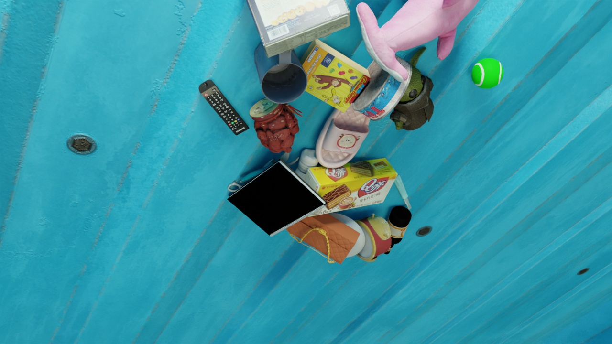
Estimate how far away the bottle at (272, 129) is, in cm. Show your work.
Edge pixels: (273, 102), (273, 153)
Physical size ≈ 10.6 cm
Apparent size = 153 − 102 = 51 px
Focal length ≈ 440 px
Depth = focal length × physical size ÷ apparent size = 440 × 10.6 ÷ 51 = 91.5 cm
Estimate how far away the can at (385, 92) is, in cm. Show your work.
Edge pixels: (398, 56), (368, 117)
Physical size ≈ 13.1 cm
Apparent size = √((398 − 368)² + (117 − 56)²) = 68 px
Depth = focal length × physical size ÷ apparent size = 440 × 13.1 ÷ 68 = 84.8 cm
